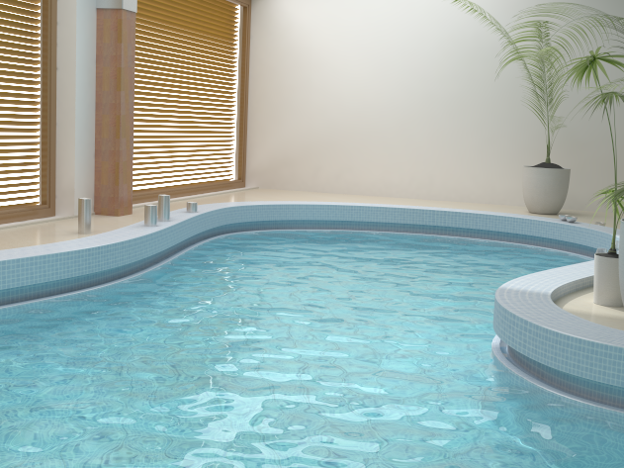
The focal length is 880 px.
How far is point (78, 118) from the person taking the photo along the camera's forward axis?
9.26 meters

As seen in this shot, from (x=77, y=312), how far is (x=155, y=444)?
8.54 ft

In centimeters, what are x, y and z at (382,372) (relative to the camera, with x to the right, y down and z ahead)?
(39, 77, 489)

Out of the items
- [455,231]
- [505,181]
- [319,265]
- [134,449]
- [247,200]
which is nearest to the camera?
[134,449]

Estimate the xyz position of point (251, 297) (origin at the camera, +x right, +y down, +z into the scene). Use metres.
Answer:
(-0.46, 0.49, 6.84)

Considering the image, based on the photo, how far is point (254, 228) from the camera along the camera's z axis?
35.9ft

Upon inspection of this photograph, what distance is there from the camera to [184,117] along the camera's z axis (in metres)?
12.7

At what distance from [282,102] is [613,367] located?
10378 millimetres

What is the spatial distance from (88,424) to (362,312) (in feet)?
9.44

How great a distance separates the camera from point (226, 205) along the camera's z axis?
34.6 feet

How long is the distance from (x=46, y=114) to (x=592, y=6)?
7.88 metres

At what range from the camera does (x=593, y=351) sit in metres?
4.39

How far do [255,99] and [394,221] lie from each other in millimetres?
4088

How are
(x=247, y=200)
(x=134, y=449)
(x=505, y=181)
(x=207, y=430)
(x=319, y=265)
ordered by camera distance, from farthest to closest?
(x=505, y=181) → (x=247, y=200) → (x=319, y=265) → (x=207, y=430) → (x=134, y=449)

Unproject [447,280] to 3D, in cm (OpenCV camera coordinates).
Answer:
(123, 42, 793)

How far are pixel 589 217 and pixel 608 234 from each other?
271cm

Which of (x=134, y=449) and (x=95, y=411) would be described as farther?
(x=95, y=411)

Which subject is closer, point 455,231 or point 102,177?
point 102,177

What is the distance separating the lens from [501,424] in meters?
4.08

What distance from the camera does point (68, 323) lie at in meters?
5.79

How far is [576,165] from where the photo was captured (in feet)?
42.2

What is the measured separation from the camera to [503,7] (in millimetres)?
12918
